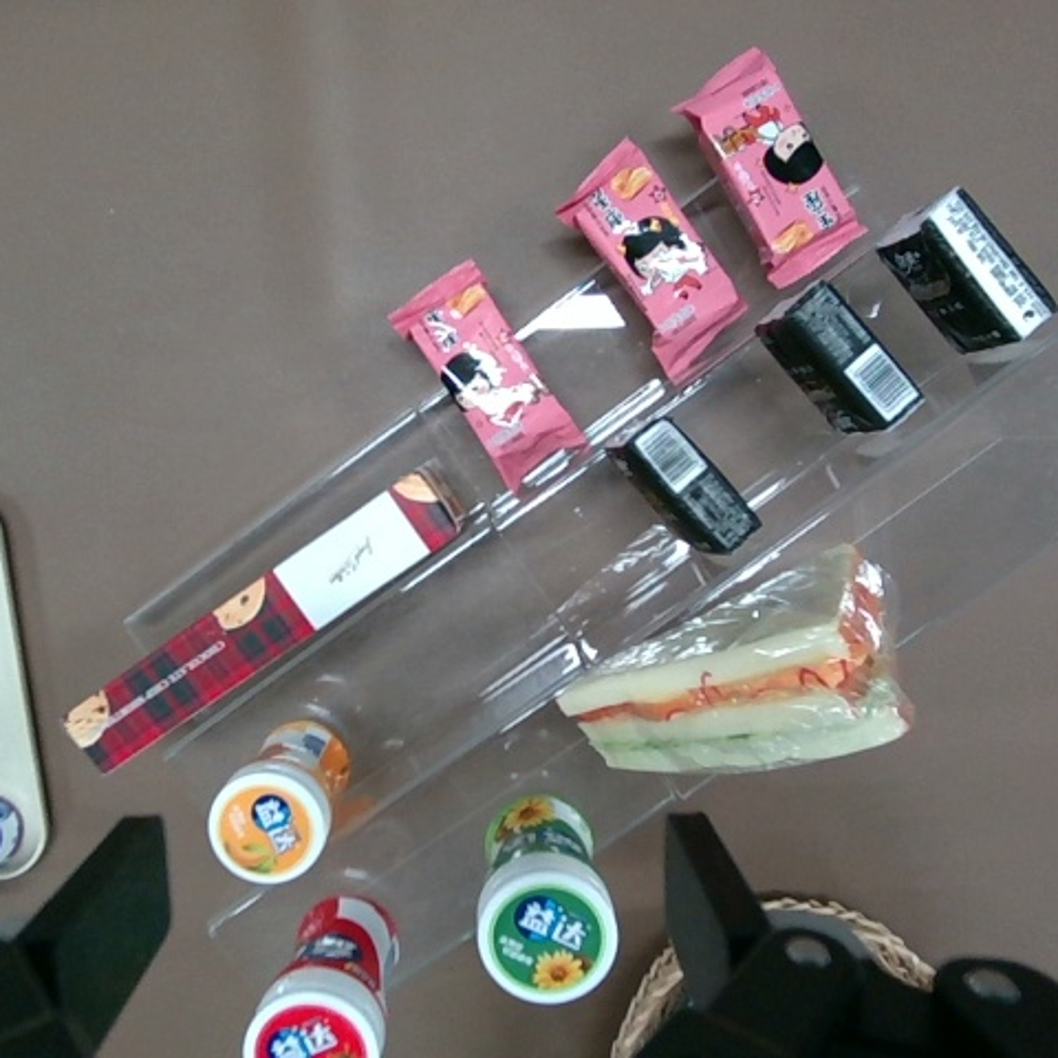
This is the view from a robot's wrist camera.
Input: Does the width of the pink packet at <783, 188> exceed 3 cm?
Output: Yes
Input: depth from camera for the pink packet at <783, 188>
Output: About 46.1 cm
